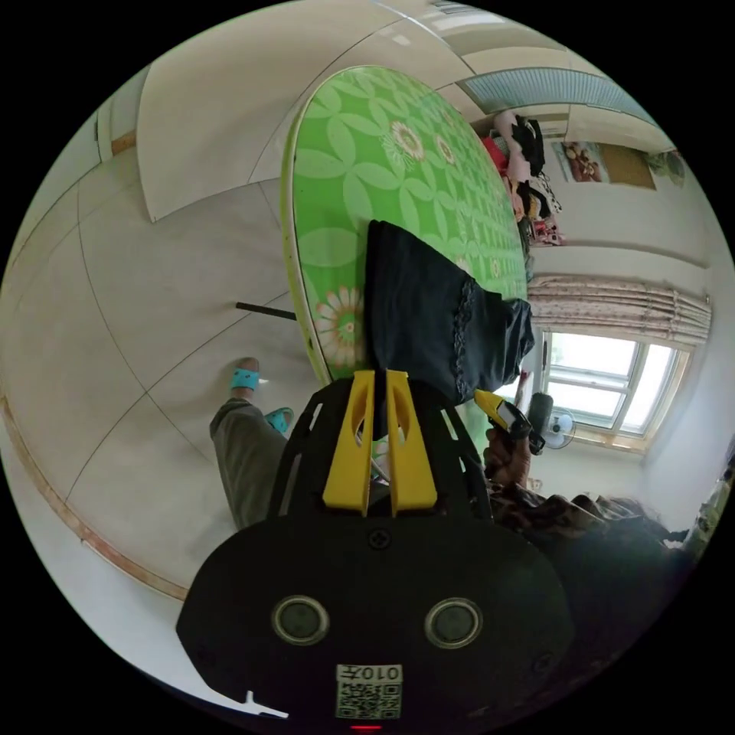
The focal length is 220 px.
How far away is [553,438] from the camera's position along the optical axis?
2.17m

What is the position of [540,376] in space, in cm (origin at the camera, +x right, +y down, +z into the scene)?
(239.8, 1.7, 245.2)

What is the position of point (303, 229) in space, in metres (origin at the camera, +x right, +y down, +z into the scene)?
(-0.047, -0.105, 0.130)

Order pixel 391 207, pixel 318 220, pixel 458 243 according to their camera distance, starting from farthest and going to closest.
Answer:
pixel 458 243
pixel 391 207
pixel 318 220

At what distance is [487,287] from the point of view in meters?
0.42

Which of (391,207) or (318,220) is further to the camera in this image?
(391,207)

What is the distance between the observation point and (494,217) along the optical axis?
479mm

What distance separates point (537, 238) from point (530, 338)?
73.19 inches

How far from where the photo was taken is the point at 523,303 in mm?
621

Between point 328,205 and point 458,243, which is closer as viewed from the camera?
point 328,205

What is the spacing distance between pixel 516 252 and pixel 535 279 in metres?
1.59

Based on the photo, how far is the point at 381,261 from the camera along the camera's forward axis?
17.1cm

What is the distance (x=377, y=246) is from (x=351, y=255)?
1.04 inches

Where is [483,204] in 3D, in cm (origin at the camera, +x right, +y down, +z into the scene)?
(29.5, -44.1, 40.6)

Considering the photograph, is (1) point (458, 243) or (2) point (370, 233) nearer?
(2) point (370, 233)

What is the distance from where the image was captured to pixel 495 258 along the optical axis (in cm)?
47.4

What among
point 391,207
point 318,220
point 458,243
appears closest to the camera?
point 318,220

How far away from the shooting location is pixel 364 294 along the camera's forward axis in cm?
17.5

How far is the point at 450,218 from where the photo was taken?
284 millimetres

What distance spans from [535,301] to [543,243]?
64.4 cm

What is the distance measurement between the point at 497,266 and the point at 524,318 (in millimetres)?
265

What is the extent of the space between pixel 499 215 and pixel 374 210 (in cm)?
66.7

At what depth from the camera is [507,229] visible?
604 mm
